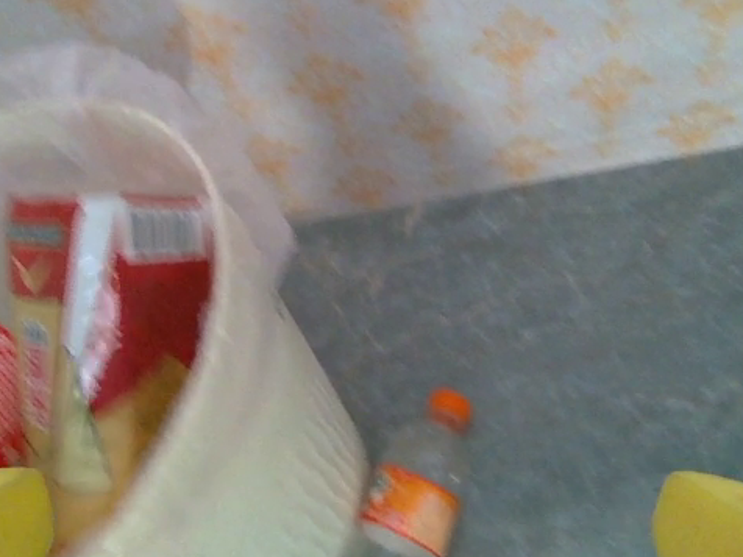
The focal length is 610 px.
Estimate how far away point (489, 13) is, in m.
0.420
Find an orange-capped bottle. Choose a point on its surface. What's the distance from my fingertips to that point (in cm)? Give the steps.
Where the fingertips would meet: pixel (353, 499), depth ≈ 9.3 cm
Orange-capped bottle: pixel (409, 515), depth ≈ 38.9 cm
Forward = object depth - fingertip depth = 38.9 - 9.3 = 29.6 cm
Right of the fingertips ≈ 3.7 cm
Down from the fingertips ≈ 12.2 cm
Distance = sqrt(forward^2 + right^2 + down^2) = sqrt(29.6^2 + 3.7^2 + 12.2^2) = 32.2 cm
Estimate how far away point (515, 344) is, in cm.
48.6
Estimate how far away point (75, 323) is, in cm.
20.0
